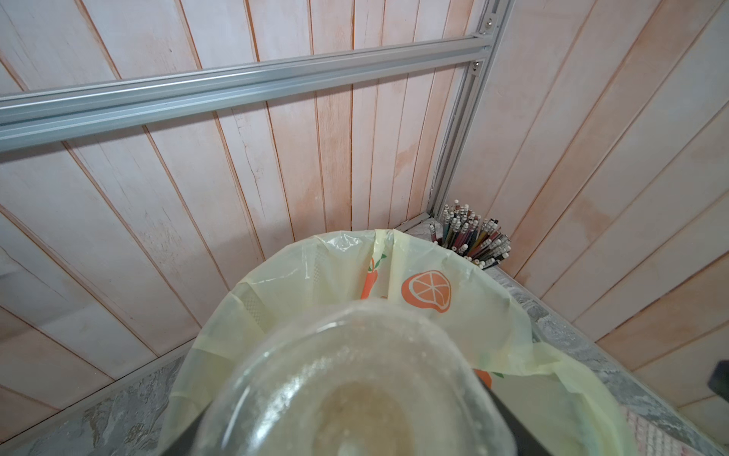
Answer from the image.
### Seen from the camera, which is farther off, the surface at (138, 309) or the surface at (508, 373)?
surface at (138, 309)

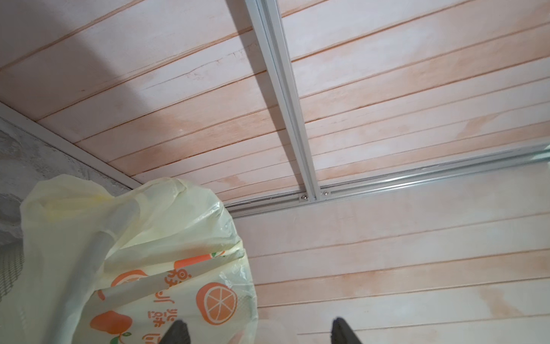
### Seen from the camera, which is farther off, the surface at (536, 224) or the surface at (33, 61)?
surface at (536, 224)

